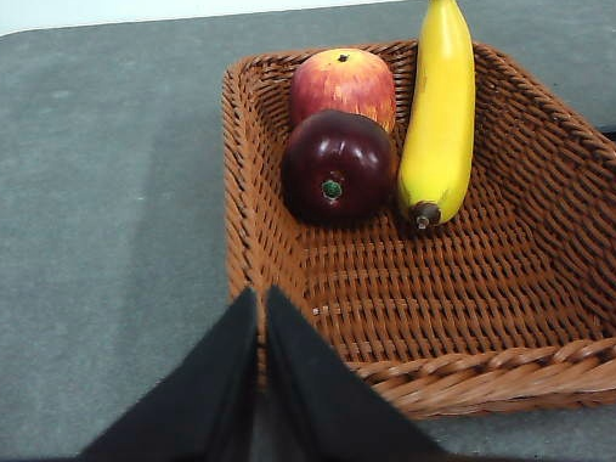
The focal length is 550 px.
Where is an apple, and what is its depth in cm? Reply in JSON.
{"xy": [343, 84], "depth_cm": 33.1}
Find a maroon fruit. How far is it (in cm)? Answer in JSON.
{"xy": [338, 165], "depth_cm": 29.0}
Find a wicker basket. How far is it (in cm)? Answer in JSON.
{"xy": [497, 366], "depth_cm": 18.2}
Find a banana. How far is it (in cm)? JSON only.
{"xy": [440, 97], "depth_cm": 34.1}
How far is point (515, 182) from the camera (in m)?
0.33
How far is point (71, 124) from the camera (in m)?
0.46
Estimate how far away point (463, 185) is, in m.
0.30
